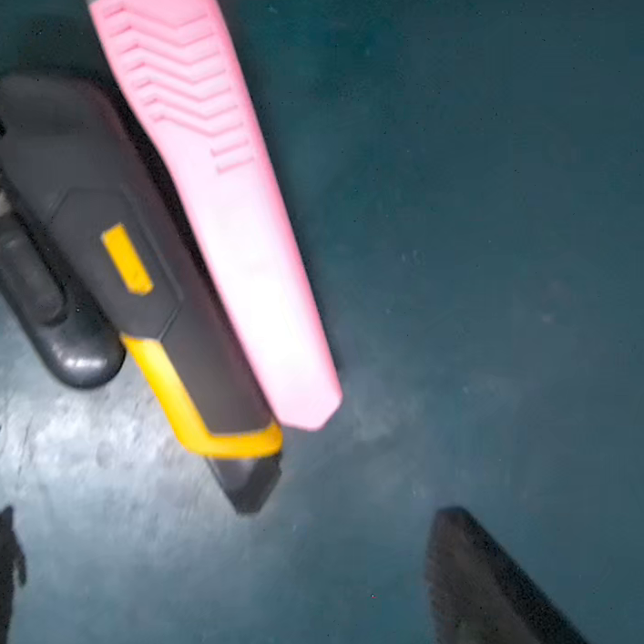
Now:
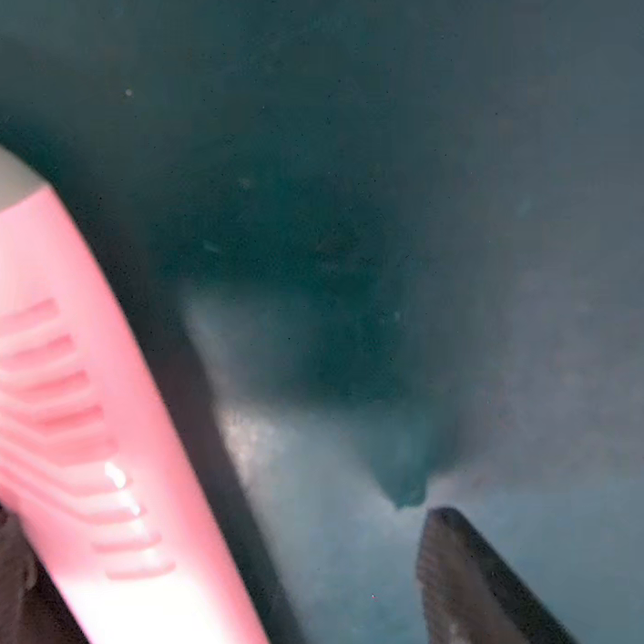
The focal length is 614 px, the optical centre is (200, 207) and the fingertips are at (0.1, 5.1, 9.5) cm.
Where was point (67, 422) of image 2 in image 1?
[207, 79]
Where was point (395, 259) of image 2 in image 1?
[367, 20]
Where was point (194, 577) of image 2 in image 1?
[258, 170]
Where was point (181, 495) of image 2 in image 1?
[253, 127]
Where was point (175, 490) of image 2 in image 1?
[251, 124]
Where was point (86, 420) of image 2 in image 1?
[216, 77]
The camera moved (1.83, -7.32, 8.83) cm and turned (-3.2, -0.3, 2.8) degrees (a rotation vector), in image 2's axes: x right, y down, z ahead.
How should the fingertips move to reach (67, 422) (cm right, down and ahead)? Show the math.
Match in image 1: (207, 79)
Lens distortion: small, but non-square pixels can throw off triangulation
Depth: about 8.4 cm
Right of the camera: about -1.8 cm
Down from the camera: about 2.7 cm
Offset = (right, down, depth) - fingertips = (-1.8, 2.7, 8.4) - (0.1, 5.1, 9.5) = (-1.9, -2.4, -1.1) cm
Between the fingers? no
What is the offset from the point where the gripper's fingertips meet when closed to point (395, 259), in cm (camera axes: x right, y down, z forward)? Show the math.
Match in image 1: (367, 20)
Lens distortion: small, but non-square pixels can throw off triangulation
Depth: about 9.4 cm
Right of the camera = (x - centre x) * depth / focal length = (395 - 200) * 9.4 / 614 = 3.0 cm
Down from the camera = (y - centre y) * depth / focal length = (259 - 207) * 9.4 / 614 = 0.8 cm
Offset = (right, down, depth) - fingertips = (3.0, 0.8, 9.4) - (0.1, 5.1, 9.5) = (2.9, -4.3, -0.1) cm
Between the fingers? no
